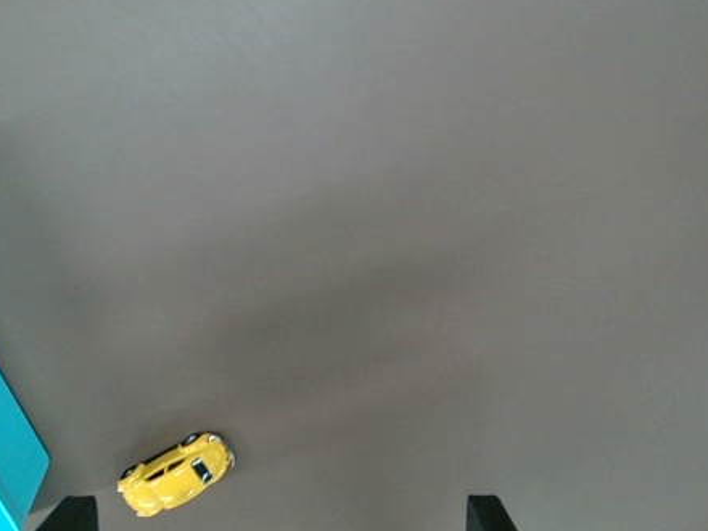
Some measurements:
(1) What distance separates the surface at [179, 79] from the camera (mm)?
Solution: About 491 mm.
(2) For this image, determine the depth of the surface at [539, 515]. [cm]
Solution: Around 65.3 cm.
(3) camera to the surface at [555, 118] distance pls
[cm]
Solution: I'd estimate 53.7 cm.
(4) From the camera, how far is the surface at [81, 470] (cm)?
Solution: 57.8 cm or so.
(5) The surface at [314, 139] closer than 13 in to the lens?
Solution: No
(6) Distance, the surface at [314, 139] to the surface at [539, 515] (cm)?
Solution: Around 45.0 cm.
